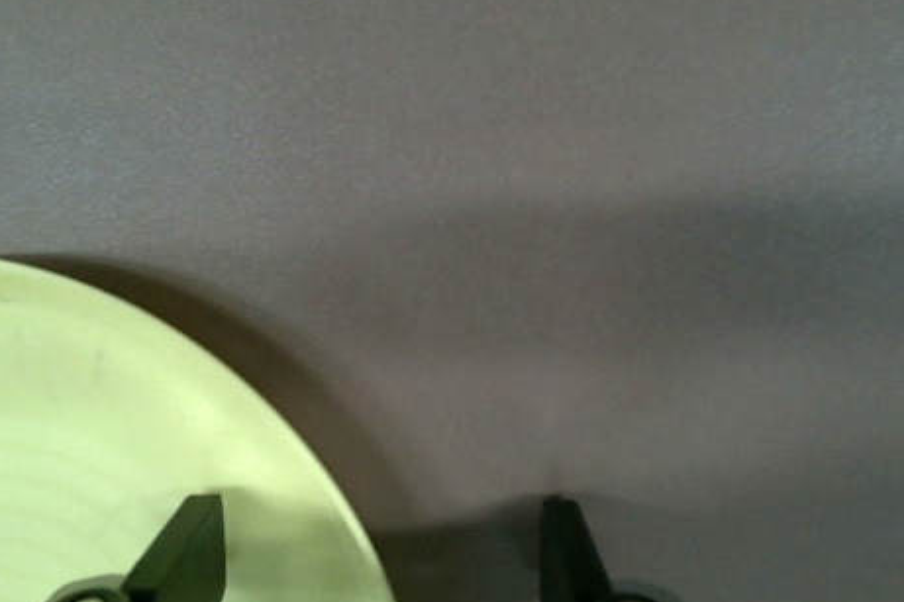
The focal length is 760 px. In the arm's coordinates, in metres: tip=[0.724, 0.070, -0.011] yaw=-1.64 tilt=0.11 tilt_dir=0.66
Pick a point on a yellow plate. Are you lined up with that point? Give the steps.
Yellow plate: at (2, 450)
Where the gripper would land: (388, 534)
Error right in the image ≈ -0.074 m
Error up in the image ≈ 0.023 m
Image right, in the arm's axes = (cos(yaw), sin(yaw)) = (cos(-1.64), sin(-1.64)) = (-0.069, -0.998)
Image up, in the arm's axes = (-sin(yaw), cos(yaw)) = (0.998, -0.069)
Move = error right × image right + error up × image up = -0.074 × (-0.069, -0.998) + 0.023 × (0.998, -0.069) = (0.028, 0.072) m
New position = tip + move = (0.724, 0.070) + (0.028, 0.072) = (0.752, 0.142) m
Distance to move = √(0.028² + 0.072²) = 0.077 m
Lined up (within 0.02 m)? 0.077 ≥ 0.02, so no
